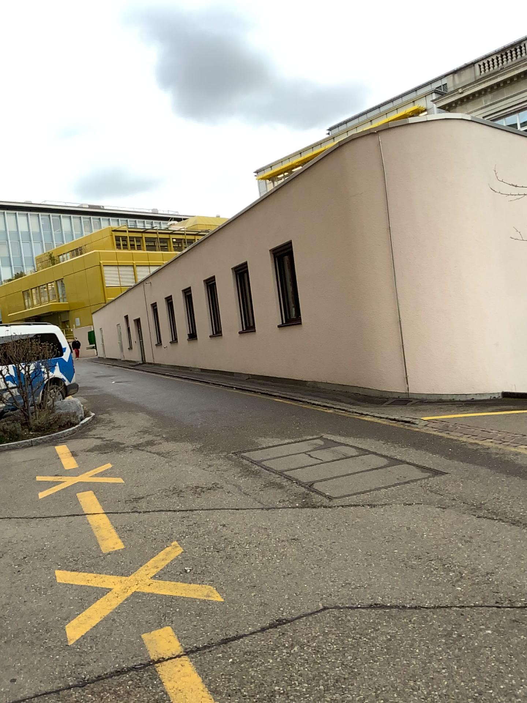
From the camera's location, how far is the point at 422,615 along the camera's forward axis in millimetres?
2764

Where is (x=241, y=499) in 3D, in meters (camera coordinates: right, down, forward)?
(-0.17, 1.28, 4.78)

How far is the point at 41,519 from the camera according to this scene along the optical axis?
4.64 m

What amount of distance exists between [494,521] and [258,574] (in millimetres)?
1638

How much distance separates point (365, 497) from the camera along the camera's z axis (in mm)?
4602

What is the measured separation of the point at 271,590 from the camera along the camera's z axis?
3.15 meters

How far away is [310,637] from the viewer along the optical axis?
2.66 metres

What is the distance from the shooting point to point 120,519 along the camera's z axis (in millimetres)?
4465

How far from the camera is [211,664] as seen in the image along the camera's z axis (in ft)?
8.22

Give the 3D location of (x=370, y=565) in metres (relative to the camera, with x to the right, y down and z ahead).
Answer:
(0.62, 1.27, 3.35)

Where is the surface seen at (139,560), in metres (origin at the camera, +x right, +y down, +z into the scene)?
(-0.79, 1.39, 3.75)

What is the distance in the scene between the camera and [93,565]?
3713 millimetres

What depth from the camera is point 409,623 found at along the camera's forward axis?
2703 mm

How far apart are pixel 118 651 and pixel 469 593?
1.73 metres
